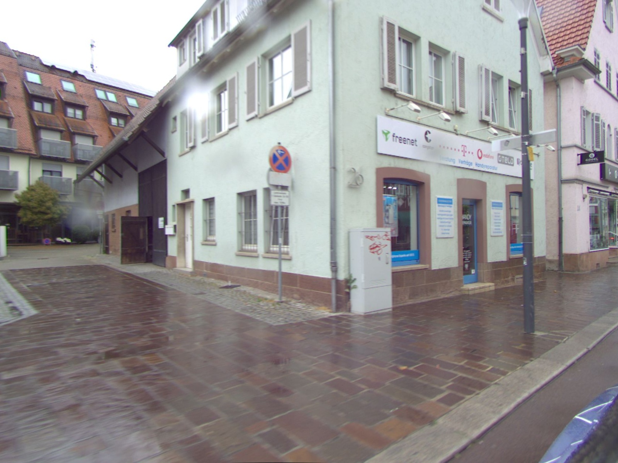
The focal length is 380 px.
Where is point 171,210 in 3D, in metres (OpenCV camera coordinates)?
(-4.98, -0.75, 13.56)

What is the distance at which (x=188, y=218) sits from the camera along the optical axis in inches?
512

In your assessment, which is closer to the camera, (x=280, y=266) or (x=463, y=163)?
(x=280, y=266)

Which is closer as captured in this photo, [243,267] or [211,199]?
[243,267]

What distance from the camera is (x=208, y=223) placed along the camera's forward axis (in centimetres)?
1153

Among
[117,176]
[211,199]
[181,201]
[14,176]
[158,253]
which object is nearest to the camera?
[211,199]

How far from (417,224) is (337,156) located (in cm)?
279

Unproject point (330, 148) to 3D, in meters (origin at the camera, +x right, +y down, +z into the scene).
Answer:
(0.39, -1.46, 7.07)

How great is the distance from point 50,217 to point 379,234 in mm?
27945

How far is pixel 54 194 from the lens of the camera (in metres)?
26.8

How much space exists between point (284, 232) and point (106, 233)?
1797 centimetres

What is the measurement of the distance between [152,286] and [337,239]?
518 cm

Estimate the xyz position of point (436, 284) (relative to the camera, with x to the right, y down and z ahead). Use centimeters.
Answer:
(277, 112, 863)

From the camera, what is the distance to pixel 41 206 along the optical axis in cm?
2587

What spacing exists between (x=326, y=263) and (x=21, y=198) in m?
27.2

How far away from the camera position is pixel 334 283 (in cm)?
693

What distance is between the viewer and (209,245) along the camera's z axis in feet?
36.5

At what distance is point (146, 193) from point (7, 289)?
7182 mm

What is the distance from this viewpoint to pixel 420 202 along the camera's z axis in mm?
8574

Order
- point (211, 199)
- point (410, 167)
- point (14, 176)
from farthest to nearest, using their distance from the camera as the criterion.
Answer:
point (14, 176), point (211, 199), point (410, 167)

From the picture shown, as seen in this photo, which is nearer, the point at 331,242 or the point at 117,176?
the point at 331,242

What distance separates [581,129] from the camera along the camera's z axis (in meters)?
15.1

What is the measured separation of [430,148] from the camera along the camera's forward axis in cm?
851
